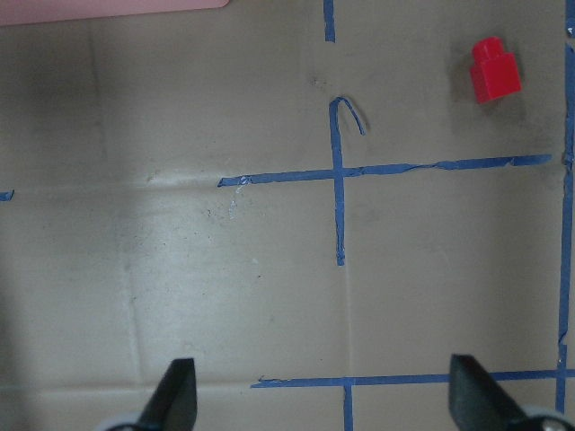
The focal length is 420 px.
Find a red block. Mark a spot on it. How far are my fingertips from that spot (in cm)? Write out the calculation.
Where the fingertips would meet: pixel (320, 365), depth ≈ 16.0 cm
Red block: pixel (496, 80), depth ≈ 39.4 cm
Forward = object depth − fingertip depth = 39.4 − 16.0 = 23.4 cm
Right of the fingertips ≈ 18.4 cm
Down from the fingertips ≈ -18.6 cm
Total distance = √(forward² + right² + down²) = √(23.4² + 18.4² + (-18.6)²) = 35.1 cm
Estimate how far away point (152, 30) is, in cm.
43.7
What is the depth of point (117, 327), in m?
0.493
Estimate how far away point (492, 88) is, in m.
0.395
